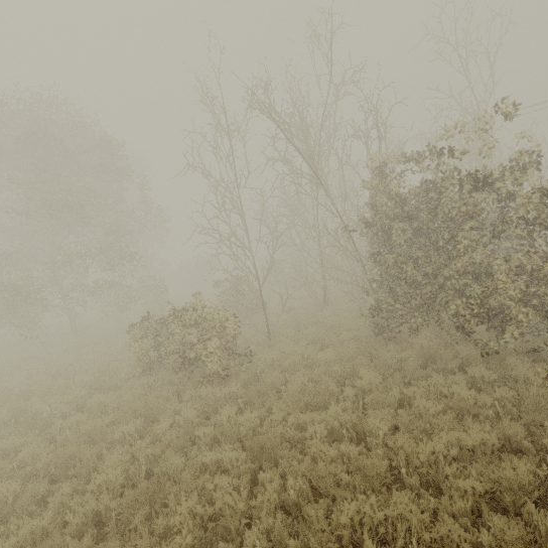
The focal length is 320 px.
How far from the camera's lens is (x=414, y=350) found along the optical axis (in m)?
10.1

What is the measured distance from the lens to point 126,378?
12.1m

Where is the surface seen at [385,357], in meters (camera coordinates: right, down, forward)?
(3.30, 2.43, 9.50)

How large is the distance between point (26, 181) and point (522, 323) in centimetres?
2146

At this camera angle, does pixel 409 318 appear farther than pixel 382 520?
Yes

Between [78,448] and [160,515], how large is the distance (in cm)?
311

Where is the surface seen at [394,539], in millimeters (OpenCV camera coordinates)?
(1612, 3516, 4402)

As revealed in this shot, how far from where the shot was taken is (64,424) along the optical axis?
889 centimetres

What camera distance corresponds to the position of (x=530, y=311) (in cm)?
776

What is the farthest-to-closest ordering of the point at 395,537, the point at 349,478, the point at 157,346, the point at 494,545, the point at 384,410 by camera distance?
the point at 157,346
the point at 384,410
the point at 349,478
the point at 395,537
the point at 494,545

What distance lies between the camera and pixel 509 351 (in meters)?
8.36

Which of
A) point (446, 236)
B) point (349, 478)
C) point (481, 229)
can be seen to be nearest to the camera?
point (349, 478)

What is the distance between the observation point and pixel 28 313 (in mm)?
16195

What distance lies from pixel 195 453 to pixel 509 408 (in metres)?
6.58

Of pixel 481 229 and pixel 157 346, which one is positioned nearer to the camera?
pixel 481 229

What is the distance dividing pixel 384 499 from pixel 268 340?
884cm

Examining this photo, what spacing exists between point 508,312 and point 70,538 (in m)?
10.3

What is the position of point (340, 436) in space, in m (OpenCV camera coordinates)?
(1.42, 3.40, 6.89)

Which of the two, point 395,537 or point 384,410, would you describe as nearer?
point 395,537

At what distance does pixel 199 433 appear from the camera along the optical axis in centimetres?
748

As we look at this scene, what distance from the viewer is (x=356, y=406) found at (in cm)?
775

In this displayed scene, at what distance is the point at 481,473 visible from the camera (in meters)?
5.13

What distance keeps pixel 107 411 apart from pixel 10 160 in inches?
608
